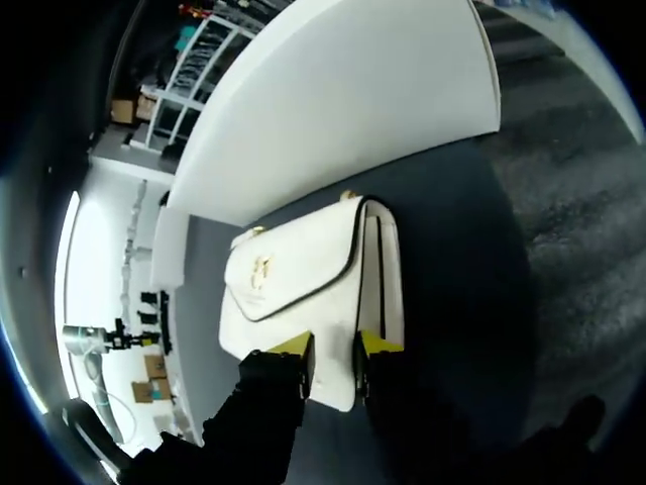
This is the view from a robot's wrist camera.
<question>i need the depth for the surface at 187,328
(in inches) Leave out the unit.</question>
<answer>23.7</answer>
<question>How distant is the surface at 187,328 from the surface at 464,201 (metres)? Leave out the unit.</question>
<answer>0.840</answer>
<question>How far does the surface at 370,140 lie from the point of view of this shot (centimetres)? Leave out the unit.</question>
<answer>16.7</answer>
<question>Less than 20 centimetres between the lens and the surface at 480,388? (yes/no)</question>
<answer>Yes.</answer>
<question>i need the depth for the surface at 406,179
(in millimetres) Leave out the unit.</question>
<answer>171</answer>
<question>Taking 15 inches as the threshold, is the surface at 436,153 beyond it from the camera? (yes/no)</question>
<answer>No.</answer>
